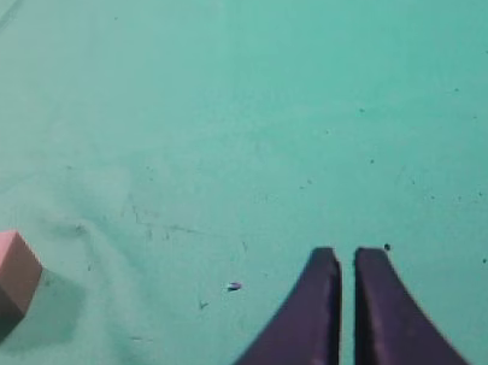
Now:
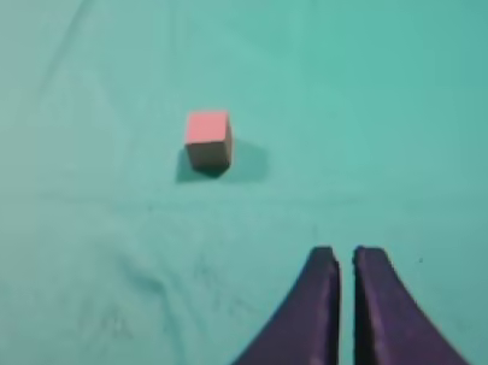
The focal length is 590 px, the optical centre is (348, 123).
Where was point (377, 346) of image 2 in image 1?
on the gripper
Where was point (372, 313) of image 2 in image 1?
on the gripper
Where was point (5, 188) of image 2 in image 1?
out of view
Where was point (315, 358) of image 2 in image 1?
on the gripper
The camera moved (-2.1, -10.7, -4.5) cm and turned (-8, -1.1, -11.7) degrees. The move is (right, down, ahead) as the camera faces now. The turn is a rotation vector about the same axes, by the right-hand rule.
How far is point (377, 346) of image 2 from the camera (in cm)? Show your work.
Match in image 1: it moves with the camera, so can't triangulate
Depth ≈ 8.1 cm
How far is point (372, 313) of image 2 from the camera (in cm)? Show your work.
Match in image 1: it moves with the camera, so can't triangulate
Depth ≈ 8.9 cm
